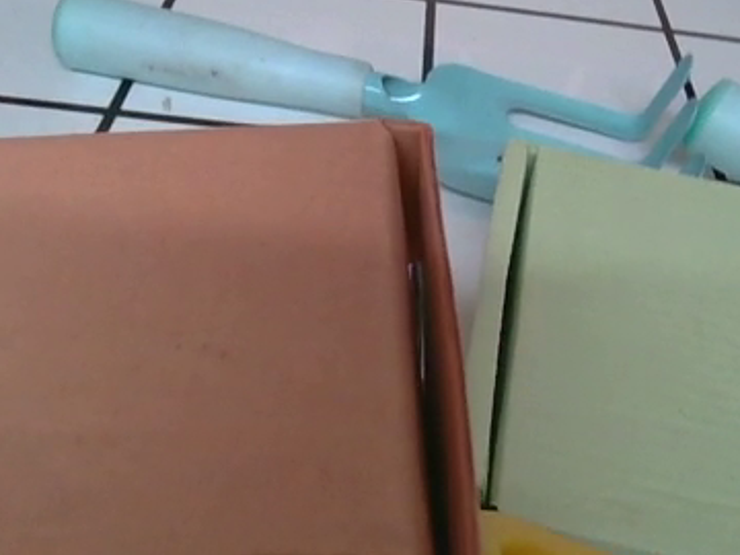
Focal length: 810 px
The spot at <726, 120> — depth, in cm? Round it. The depth is 23 centimeters.
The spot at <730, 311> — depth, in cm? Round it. I'd say 16 centimeters.
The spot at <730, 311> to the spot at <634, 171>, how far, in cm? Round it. Roughly 5 centimeters in a straight line.
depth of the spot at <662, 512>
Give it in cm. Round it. The spot at <662, 512> sits about 13 centimeters away.
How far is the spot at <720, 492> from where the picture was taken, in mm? 134 millimeters.
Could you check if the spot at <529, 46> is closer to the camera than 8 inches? Nope
